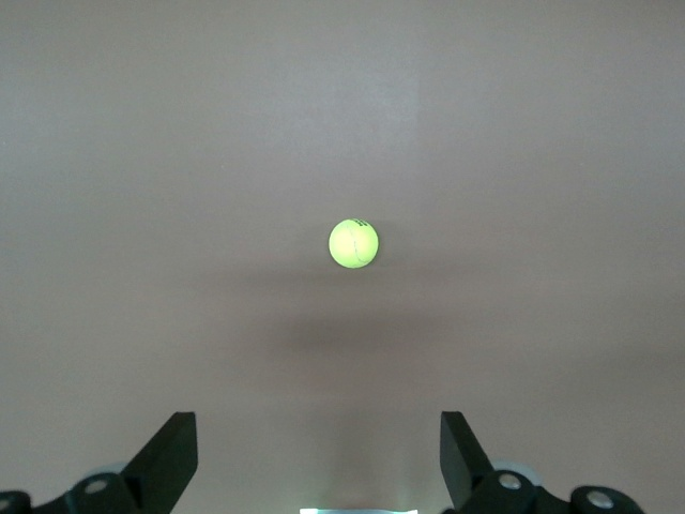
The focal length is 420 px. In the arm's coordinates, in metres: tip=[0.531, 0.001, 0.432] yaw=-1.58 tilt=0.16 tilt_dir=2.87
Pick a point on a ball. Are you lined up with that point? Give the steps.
Ball: pixel (353, 242)
Going straight down, the gripper lands at: (349, 239)
Offset right in the image ≈ 0.005 m
Offset up in the image ≈ -0.004 m
Image right, in the arm's axes = (cos(yaw), sin(yaw)) = (cos(-1.58), sin(-1.58)) = (-0.009, -1.000)
Image up, in the arm's axes = (-sin(yaw), cos(yaw)) = (1.000, -0.009)
Move = offset right · image right + offset up · image up = 0.005 · (-0.009, -1.000) + (-0.004) · (1.000, -0.009) = (-0.004, -0.005) m
New position = tip + move = (0.531, 0.001) + (-0.004, -0.005) = (0.527, -0.004) m
Length of the move = √((-0.004)² + (-0.005)²) = 0.006 m
Lined up (within 0.02 m)? 0.006 < 0.02, so yes
